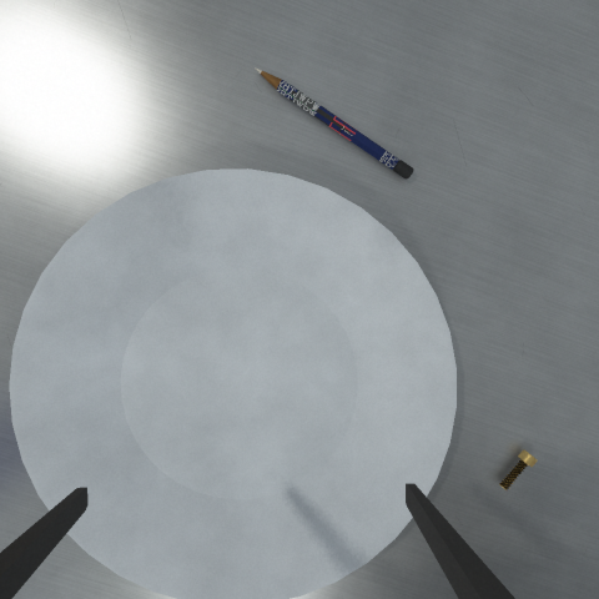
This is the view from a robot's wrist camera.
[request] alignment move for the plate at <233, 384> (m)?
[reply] Left by 0.017 m / up by 0.007 m
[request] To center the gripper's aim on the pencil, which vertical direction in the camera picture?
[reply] Up
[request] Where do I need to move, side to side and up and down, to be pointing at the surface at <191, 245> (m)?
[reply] Left by 0.040 m / up by 0.089 m
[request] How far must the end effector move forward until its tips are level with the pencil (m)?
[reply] About 0.108 m
